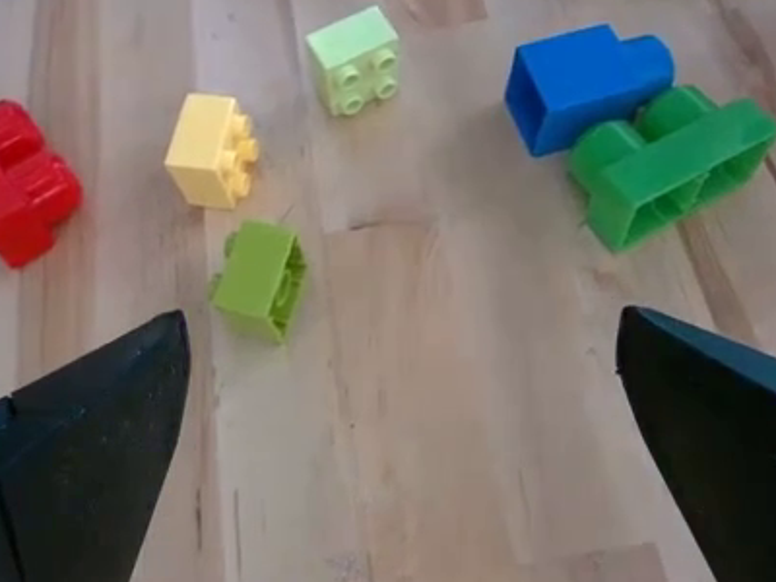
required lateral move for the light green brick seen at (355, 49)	left
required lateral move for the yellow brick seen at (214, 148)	left
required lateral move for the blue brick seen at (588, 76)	right
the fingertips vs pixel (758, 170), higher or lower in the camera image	lower
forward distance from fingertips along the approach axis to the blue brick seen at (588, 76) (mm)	142
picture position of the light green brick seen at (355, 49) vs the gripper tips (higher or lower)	higher
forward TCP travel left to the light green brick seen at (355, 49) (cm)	15.7
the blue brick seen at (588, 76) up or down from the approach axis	up
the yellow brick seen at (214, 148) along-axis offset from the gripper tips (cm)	12.9
